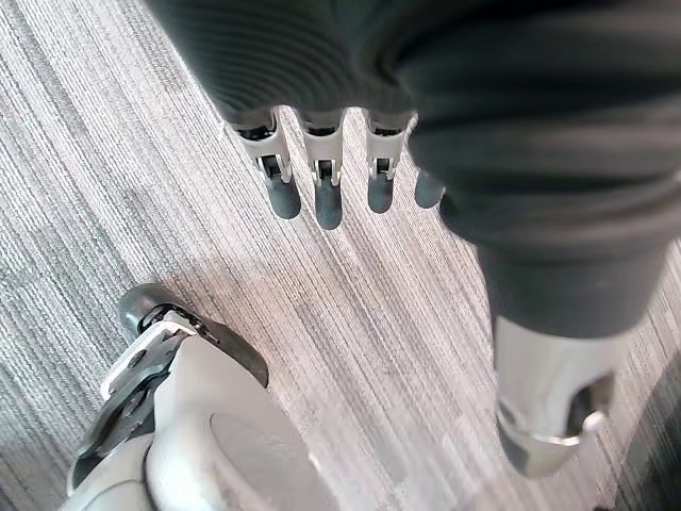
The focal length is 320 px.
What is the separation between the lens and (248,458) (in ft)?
0.313

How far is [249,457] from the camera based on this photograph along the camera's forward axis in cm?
9.6

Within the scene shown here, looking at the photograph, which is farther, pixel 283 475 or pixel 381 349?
pixel 381 349

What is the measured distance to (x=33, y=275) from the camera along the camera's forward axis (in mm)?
354

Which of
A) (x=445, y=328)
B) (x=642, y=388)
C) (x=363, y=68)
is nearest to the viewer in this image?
(x=363, y=68)

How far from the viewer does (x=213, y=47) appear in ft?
0.211

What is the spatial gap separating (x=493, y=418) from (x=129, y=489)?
600 millimetres

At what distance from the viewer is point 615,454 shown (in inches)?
26.38

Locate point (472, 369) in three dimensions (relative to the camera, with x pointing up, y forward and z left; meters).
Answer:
(-0.175, 0.549, -0.205)

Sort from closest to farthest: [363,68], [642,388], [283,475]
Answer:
[363,68], [283,475], [642,388]

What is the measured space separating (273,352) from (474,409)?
13.79 inches

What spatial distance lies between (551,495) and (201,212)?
0.757 meters

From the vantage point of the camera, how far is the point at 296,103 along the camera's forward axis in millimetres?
84

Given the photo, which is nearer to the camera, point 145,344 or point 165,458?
point 165,458

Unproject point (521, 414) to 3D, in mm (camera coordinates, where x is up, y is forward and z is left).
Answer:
(-34, 74, -39)

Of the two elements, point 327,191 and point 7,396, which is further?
point 7,396

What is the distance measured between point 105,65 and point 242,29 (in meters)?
0.477

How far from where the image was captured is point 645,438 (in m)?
0.720

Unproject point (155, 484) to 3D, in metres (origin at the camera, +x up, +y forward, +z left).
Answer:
(-0.052, 0.077, 0.046)

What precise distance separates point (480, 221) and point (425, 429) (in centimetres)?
52.4

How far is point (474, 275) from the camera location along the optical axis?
1.870 ft

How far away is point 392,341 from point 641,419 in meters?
0.662

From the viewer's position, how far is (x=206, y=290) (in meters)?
0.409
